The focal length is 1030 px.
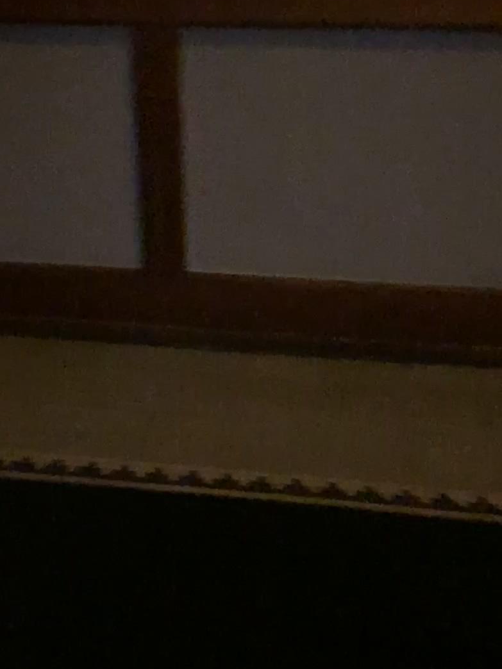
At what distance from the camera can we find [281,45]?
95.2 inches

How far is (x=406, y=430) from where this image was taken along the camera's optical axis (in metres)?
2.50

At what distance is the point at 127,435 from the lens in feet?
8.09

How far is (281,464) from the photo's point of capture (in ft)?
7.79

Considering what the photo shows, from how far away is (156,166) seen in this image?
2584mm

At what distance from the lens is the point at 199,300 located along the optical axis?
9.10 ft

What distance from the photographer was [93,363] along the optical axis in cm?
275

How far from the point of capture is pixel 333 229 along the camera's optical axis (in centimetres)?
264

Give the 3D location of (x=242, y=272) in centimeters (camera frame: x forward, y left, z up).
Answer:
(273, 2, 17)

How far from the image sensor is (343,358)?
277cm

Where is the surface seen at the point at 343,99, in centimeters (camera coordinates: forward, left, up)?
(247, -22, 56)
